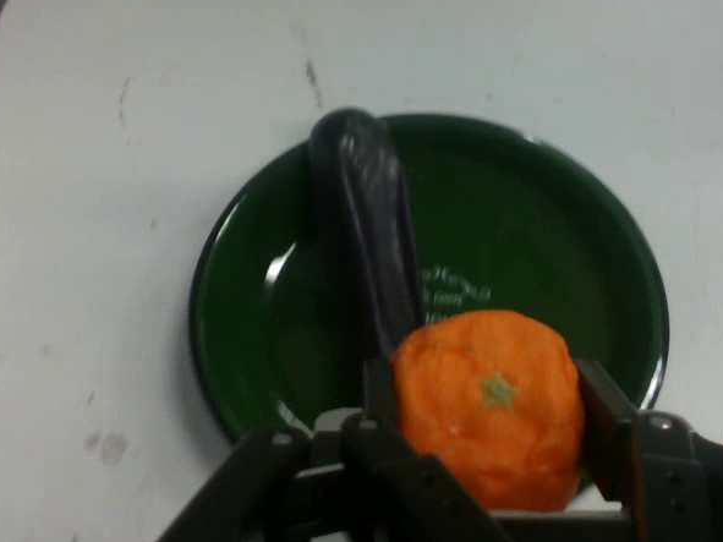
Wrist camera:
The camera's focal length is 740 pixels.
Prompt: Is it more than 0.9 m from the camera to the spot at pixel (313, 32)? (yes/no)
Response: No

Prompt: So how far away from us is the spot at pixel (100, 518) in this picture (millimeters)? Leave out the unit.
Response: 336

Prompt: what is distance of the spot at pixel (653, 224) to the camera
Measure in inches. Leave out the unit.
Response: 15.6

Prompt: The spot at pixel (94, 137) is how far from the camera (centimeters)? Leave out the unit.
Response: 43.6

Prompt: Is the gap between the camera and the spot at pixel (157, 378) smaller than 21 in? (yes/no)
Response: Yes

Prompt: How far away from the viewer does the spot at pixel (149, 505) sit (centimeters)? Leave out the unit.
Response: 33.8

